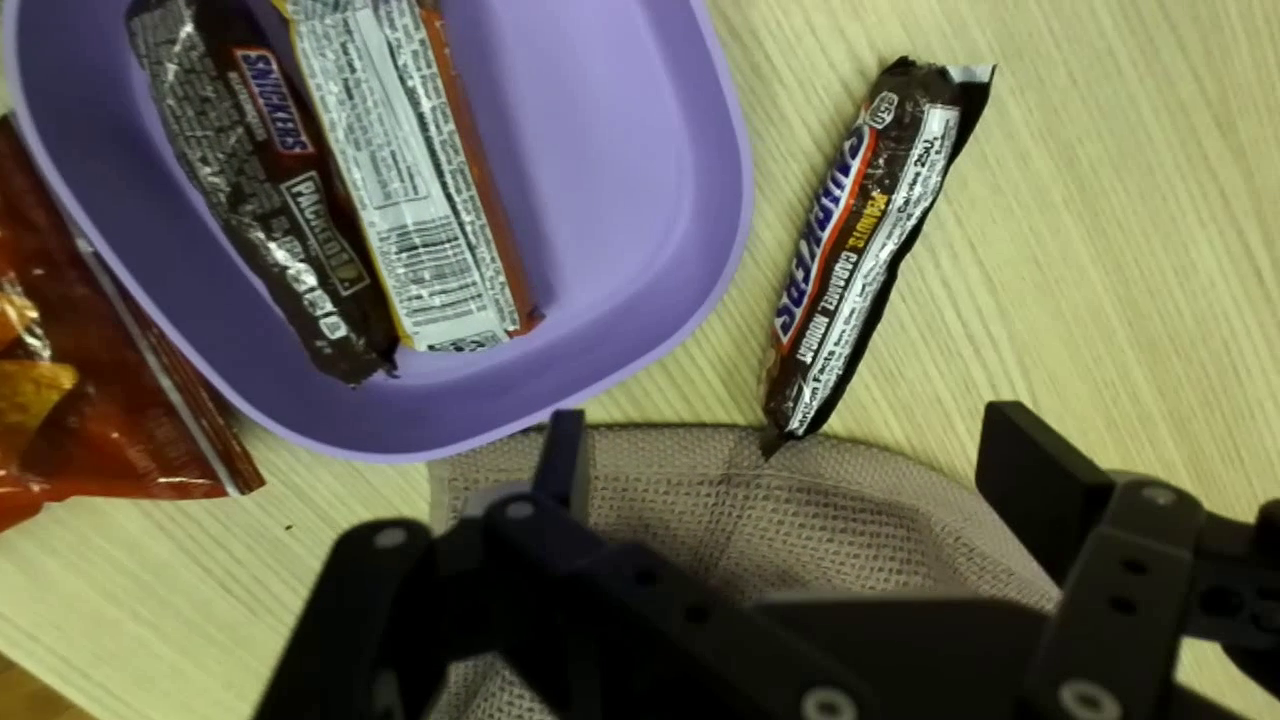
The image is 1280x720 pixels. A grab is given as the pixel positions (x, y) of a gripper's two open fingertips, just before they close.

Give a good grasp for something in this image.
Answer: [[771, 217], [903, 272]]

